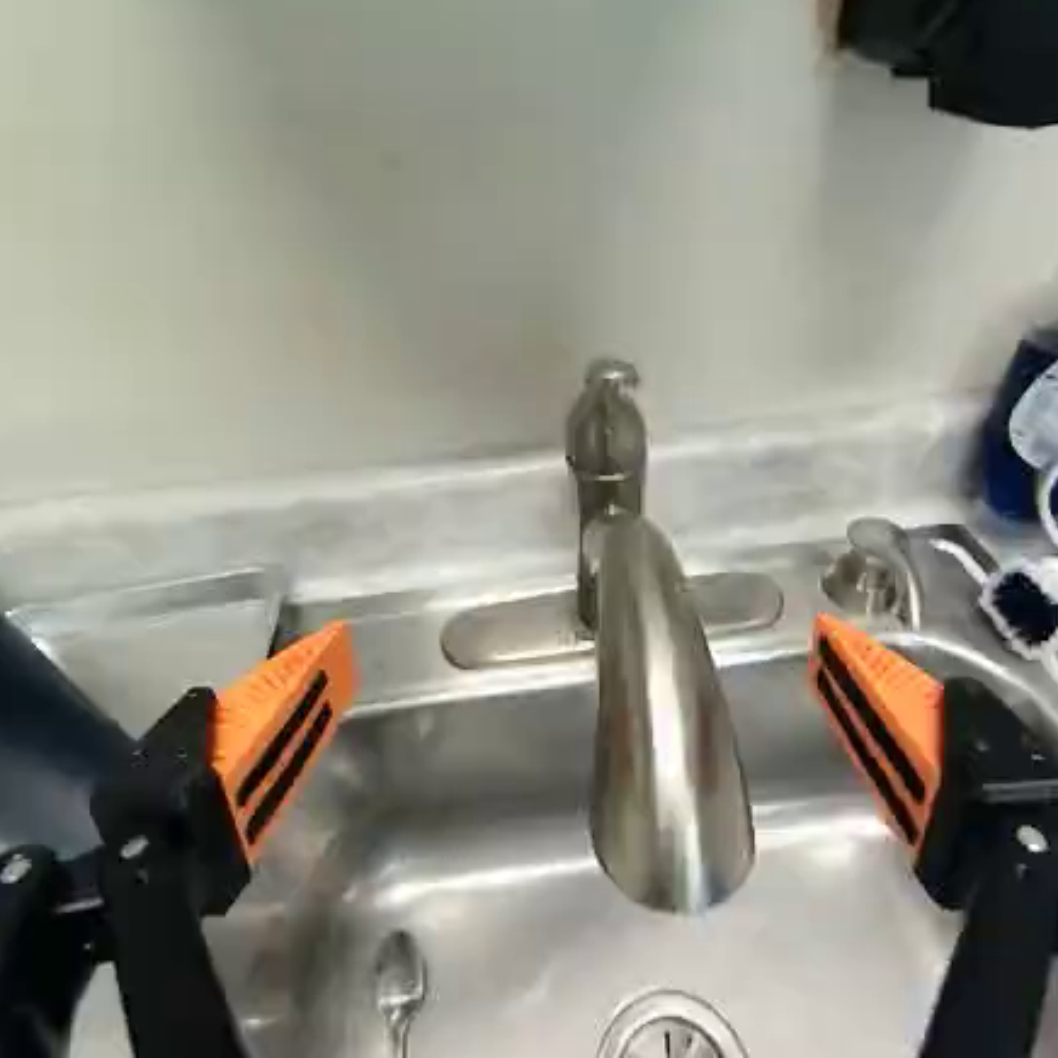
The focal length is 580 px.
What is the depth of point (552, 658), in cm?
42.0
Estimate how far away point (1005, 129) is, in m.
0.349
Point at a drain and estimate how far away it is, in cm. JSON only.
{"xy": [666, 1022], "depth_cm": 43.4}
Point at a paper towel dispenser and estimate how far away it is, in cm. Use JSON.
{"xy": [1017, 1], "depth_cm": 22.7}
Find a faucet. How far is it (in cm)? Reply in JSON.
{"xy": [670, 828], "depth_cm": 16.9}
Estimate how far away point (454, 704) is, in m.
0.415
